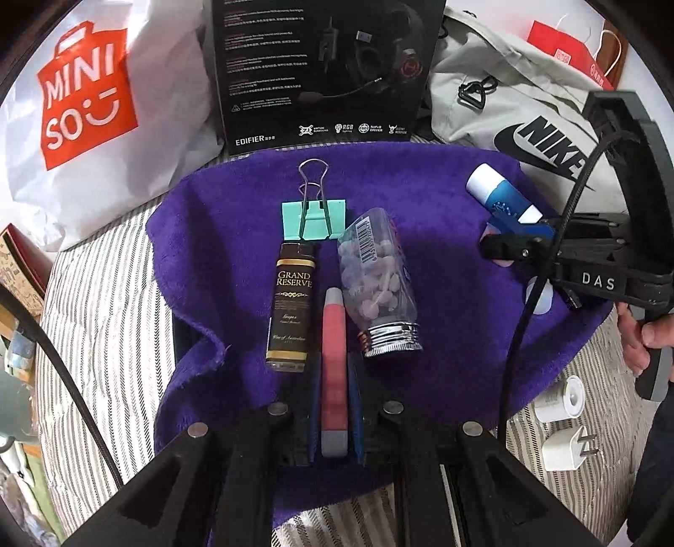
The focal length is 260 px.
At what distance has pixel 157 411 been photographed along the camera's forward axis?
0.075 m

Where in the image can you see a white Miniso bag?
(92, 106)

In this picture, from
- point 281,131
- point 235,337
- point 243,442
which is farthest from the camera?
point 281,131

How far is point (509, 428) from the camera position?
0.121m

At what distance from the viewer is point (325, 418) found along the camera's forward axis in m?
0.100

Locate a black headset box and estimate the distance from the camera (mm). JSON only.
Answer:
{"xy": [324, 72], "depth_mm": 171}

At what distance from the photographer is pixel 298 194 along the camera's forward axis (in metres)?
0.184

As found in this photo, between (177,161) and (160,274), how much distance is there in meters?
0.126

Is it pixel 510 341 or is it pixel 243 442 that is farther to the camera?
pixel 510 341

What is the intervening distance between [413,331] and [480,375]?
64mm

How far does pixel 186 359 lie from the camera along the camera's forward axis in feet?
0.310

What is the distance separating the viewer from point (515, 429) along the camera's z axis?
12.0cm

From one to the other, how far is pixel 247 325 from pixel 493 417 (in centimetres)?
15.6

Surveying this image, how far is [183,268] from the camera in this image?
120 mm

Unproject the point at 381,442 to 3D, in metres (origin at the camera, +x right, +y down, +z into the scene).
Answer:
(0.014, 0.044, 0.065)

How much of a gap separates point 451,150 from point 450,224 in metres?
0.084

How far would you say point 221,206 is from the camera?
164 millimetres

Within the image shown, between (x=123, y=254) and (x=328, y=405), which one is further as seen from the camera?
(x=123, y=254)

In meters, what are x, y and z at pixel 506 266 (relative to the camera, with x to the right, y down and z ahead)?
(0.142, -0.020, 0.177)
